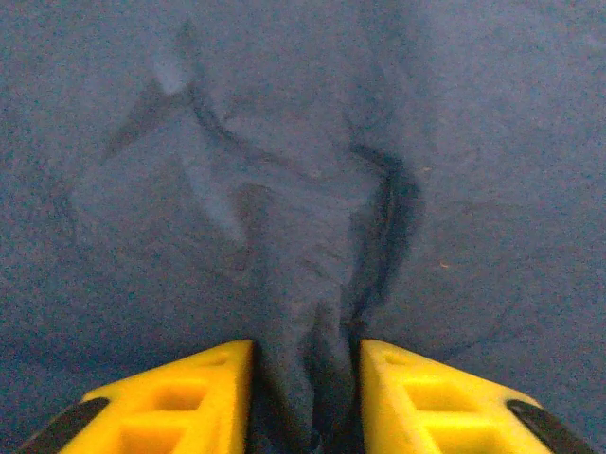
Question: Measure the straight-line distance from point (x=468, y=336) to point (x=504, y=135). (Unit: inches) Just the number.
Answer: 1.9

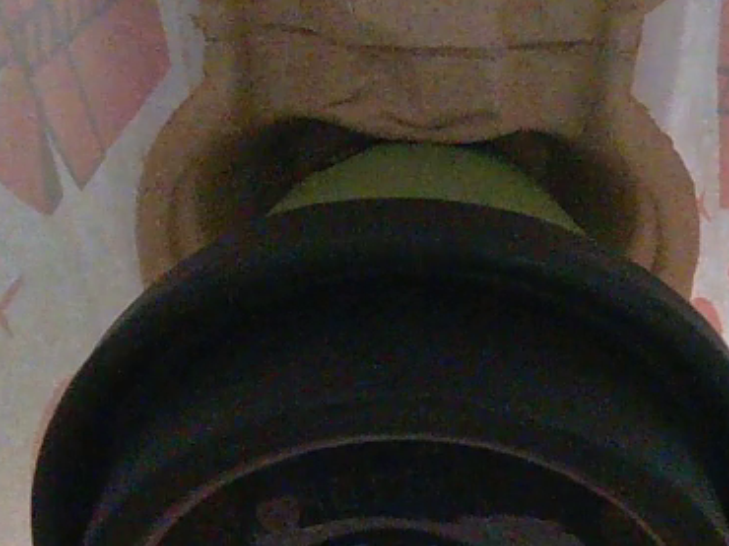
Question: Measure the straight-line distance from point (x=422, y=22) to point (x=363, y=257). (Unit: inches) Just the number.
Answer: 2.1

